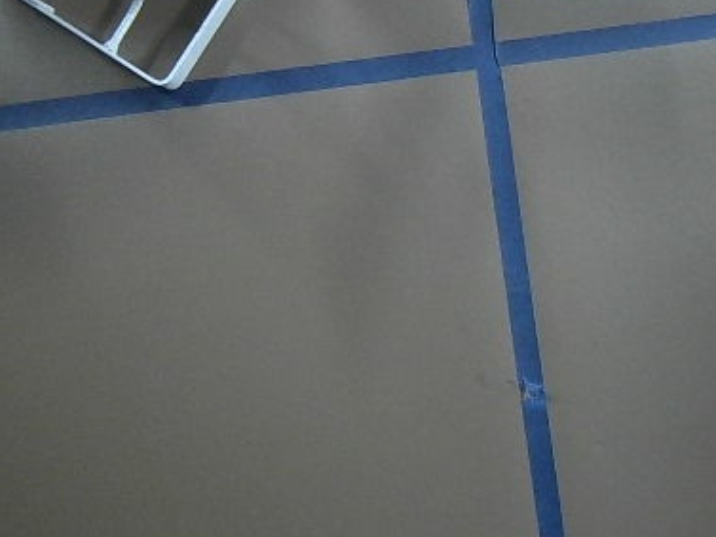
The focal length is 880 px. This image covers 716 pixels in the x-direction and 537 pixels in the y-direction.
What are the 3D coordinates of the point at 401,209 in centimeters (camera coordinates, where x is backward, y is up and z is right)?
(-34.7, 2.3, 1.7)

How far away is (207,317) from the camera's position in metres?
0.35

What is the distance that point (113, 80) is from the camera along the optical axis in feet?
1.16

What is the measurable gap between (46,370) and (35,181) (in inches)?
2.90

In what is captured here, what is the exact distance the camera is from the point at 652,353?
34.3 cm

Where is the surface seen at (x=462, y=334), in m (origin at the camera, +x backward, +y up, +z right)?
(-0.348, -0.026, 0.041)

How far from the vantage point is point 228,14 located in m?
0.35

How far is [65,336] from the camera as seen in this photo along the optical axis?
0.36 metres

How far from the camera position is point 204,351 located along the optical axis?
1.164ft

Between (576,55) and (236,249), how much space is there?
15.4cm

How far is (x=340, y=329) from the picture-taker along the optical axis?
0.35 metres

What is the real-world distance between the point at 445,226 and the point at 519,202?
31 mm

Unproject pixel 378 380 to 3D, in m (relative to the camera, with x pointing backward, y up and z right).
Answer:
(-0.351, -0.044, 0.008)

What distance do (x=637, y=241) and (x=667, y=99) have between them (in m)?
0.06

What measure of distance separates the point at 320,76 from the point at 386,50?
0.03 m

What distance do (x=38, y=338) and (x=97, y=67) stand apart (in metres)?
0.11

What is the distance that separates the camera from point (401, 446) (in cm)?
35.1

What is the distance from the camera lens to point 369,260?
349 millimetres
